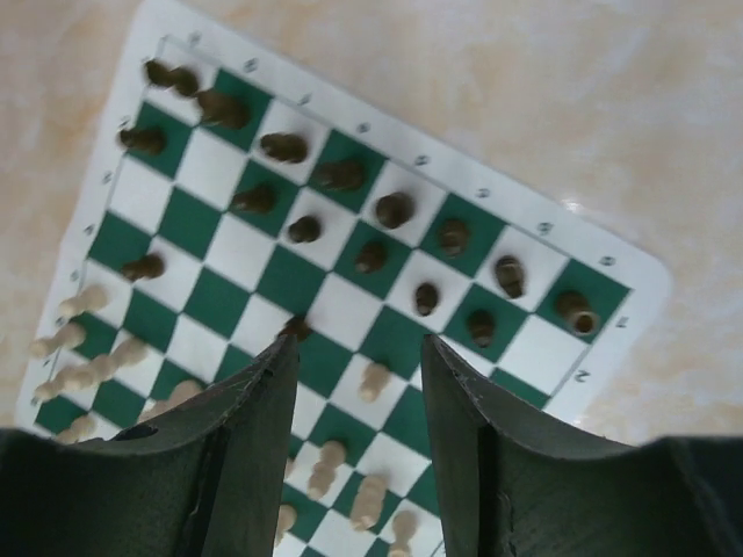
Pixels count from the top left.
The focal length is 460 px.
Query: Express the dark pawn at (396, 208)'s location in a fingertip-centered frame whose axes match the camera (x right, y down, z forward). Units: centimetres.
Result: (1.5, -5.5, 6.4)
